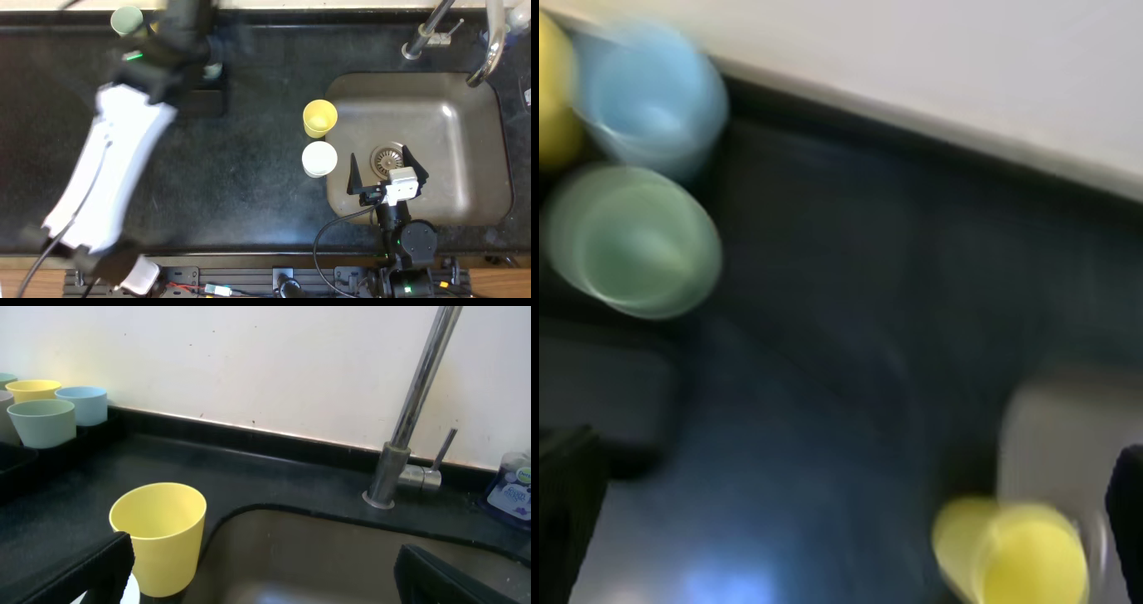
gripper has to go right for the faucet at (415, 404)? yes
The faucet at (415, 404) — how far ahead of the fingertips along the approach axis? around 28 cm
